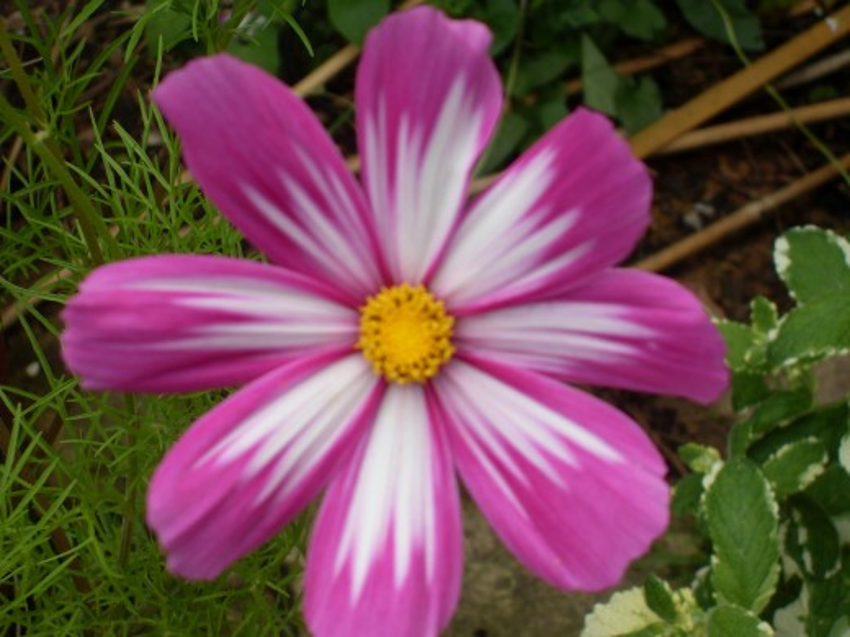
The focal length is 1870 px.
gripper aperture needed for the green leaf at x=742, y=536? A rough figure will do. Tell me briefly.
1cm
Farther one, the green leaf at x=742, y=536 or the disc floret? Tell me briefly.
Farther: the green leaf
